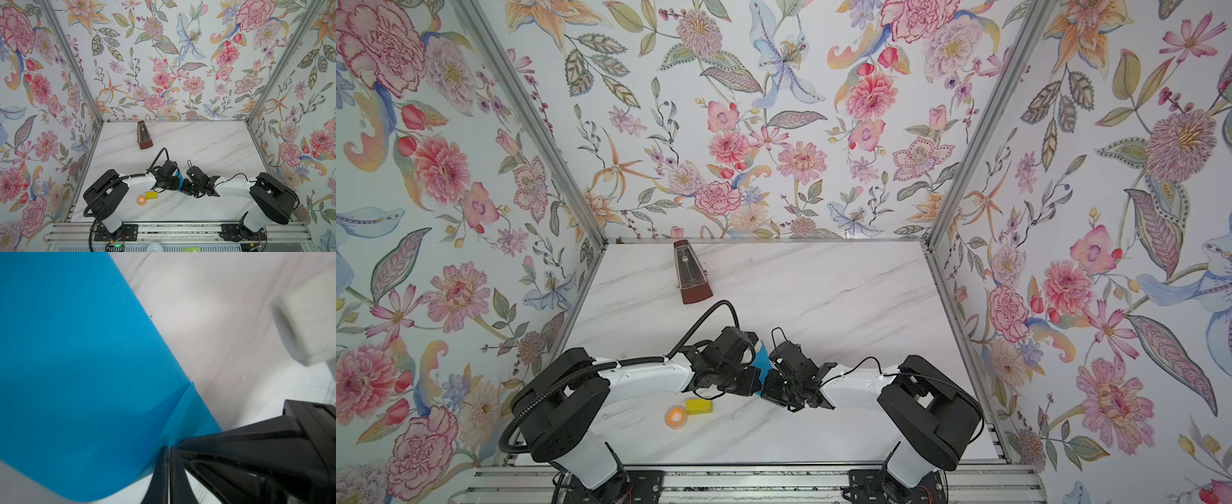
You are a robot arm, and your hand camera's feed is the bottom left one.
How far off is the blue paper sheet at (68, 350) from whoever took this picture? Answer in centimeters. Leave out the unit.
7.4
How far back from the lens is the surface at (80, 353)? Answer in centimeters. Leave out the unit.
7.7
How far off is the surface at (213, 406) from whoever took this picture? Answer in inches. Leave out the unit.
5.1
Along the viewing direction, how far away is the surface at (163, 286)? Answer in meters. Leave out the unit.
0.093
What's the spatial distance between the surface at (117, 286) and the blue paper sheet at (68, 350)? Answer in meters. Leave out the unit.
0.043
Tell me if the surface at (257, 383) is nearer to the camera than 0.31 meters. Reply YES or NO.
YES
